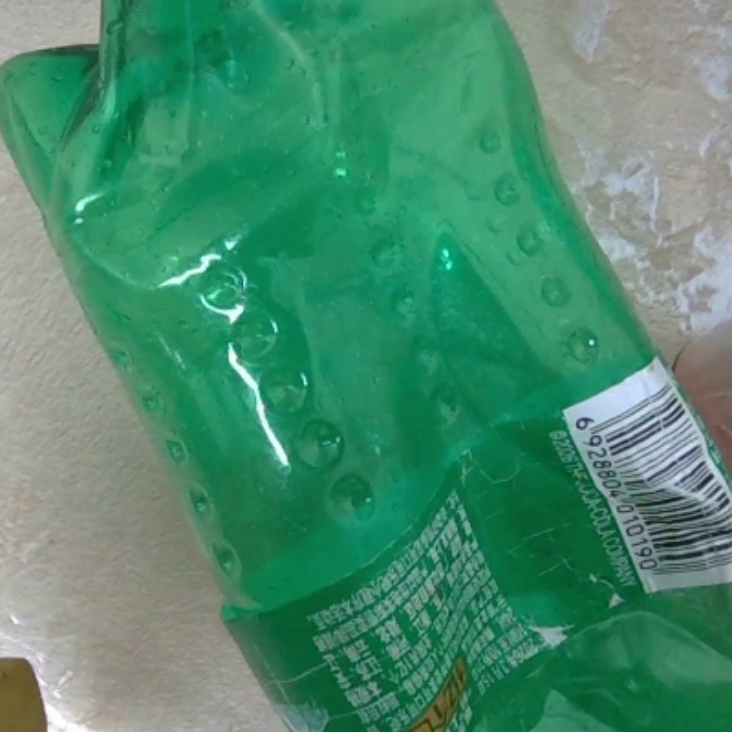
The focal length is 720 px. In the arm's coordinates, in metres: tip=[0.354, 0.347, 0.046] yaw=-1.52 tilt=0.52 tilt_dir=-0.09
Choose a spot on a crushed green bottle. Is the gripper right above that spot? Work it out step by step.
Crushed green bottle: pixel (399, 440)
Spot straight below the gripper: (399, 694)
Error right in the image ≈ -0.001 m
Error up in the image ≈ 0.032 m
Image right, in the arm's axes = (cos(yaw), sin(yaw)) = (cos(-1.52), sin(-1.52)) = (0.051, -0.999)
Image up, in the arm's axes = (-sin(yaw), cos(yaw)) = (0.999, 0.051)
Move = error right · image right + error up · image up = -0.001 · (0.051, -0.999) + 0.032 · (0.999, 0.051) = (0.032, 0.003) m
Goal = tip + move = (0.354, 0.347) + (0.032, 0.003) = (0.386, 0.350) m
Length of the move = √(0.032² + 0.003²) = 0.032 m
Lined up (within 0.02 m)? 0.032 ≥ 0.02, so no
